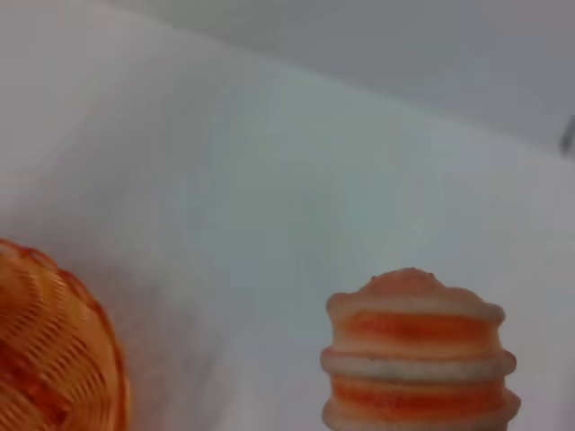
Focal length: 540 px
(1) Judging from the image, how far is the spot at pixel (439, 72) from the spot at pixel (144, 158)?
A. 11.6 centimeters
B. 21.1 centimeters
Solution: B. 21.1 centimeters
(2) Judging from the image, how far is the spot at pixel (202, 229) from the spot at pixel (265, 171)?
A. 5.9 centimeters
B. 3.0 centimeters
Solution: A. 5.9 centimeters
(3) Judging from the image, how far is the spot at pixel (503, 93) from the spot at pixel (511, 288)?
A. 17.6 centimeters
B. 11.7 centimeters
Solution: B. 11.7 centimeters
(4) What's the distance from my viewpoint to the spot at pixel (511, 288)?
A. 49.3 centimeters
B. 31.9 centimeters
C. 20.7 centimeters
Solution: B. 31.9 centimeters
